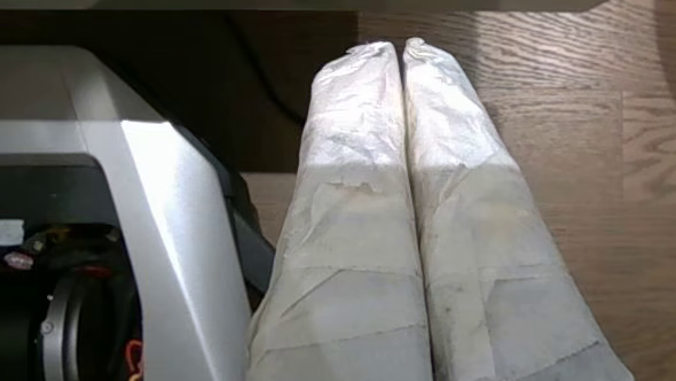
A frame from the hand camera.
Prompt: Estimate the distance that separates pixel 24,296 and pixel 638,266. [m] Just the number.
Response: 0.635

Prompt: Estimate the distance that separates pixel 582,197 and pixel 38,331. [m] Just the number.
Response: 0.574

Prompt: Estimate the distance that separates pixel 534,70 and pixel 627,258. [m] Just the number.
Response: 0.233

